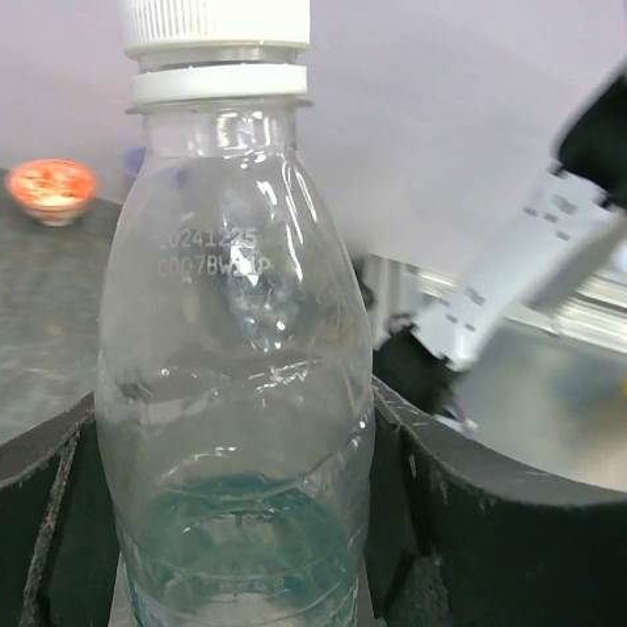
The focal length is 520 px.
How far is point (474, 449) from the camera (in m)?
0.091
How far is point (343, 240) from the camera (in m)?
0.830
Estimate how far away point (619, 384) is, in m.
0.733
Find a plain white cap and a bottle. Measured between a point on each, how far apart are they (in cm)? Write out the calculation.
Plain white cap: at (156, 25), depth ≈ 7.7 cm
Bottle: at (235, 400), depth ≈ 8.3 cm
Gap across the image ≈ 5.9 cm
Depth gap = 8.3 - 7.7 = 0.6 cm
Straight-line distance = sqrt(gap across the image^2 + depth gap^2) = sqrt(5.9^2 + 0.6^2) = 5.9 cm
